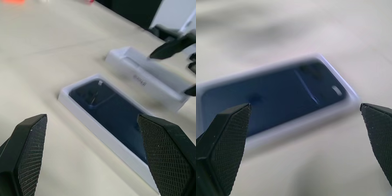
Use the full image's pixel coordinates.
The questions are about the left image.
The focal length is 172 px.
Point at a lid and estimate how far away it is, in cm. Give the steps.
Location: (146, 80)
Endpoints: (108, 52), (187, 100)
Span in the image = √((187 − 108)² + (100 − 52)²) = 92 px
Physical span ≈ 17.4 cm
Distance from the camera = focal length × physical span ÷ span in the image = 172 × 17.4 ÷ 92 = 32.5 cm
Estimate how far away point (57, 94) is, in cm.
24.2
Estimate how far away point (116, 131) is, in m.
0.202
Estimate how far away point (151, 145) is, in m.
0.085
